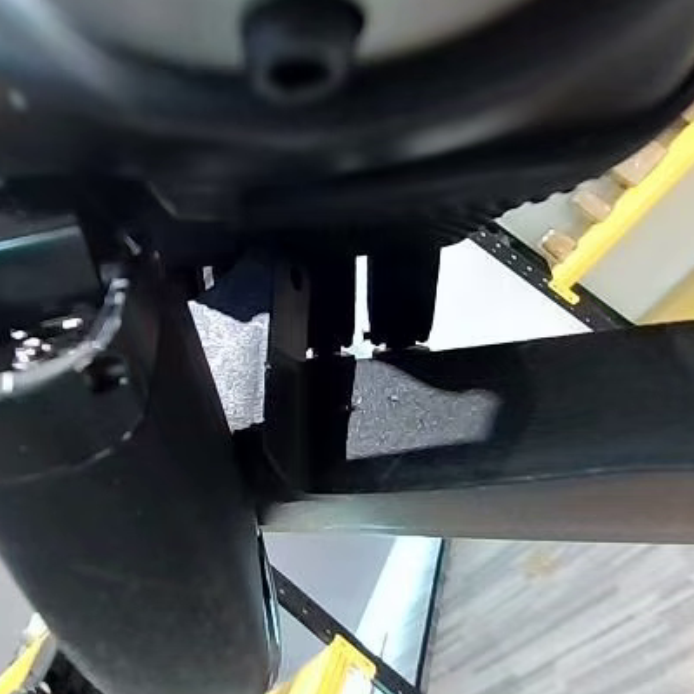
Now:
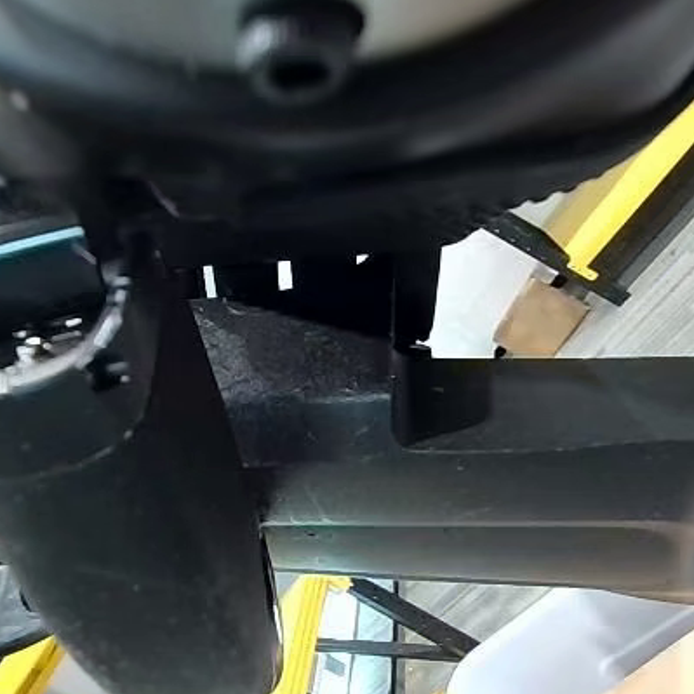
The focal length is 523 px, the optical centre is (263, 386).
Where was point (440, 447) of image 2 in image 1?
moved
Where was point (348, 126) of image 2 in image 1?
on the gripper
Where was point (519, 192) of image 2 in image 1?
on the gripper
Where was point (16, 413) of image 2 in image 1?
on the gripper
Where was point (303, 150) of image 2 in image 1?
on the gripper
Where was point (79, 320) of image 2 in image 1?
on the gripper
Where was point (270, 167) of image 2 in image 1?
on the gripper
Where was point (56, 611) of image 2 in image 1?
on the gripper
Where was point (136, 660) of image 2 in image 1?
on the gripper
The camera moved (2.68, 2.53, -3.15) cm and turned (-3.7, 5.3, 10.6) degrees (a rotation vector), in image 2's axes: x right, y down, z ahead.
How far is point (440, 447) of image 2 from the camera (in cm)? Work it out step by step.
Match in image 1: it moved, so can't triangulate
Depth by eye ≈ 8.2 cm
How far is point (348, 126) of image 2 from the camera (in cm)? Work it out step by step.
Match in image 1: it moves with the camera, so can't triangulate
Depth by eye ≈ 5.3 cm
